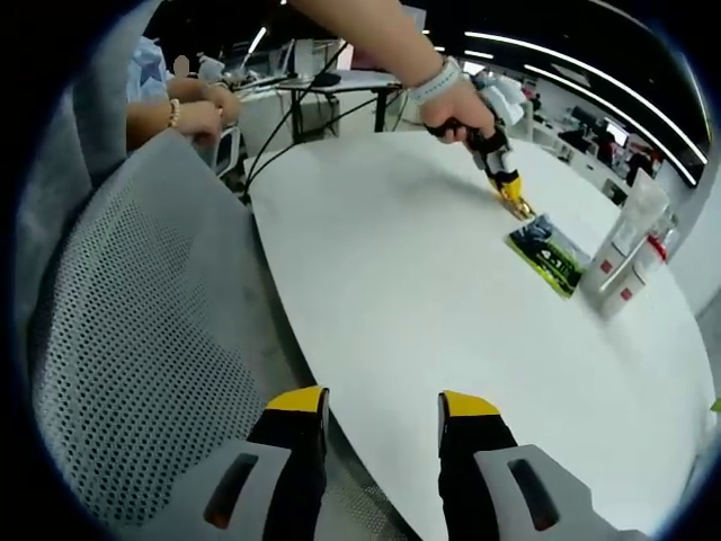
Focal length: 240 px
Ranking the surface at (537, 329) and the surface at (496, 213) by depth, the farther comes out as the surface at (496, 213).
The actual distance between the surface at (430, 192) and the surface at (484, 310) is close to 205 mm.
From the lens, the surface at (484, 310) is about 207 mm away.
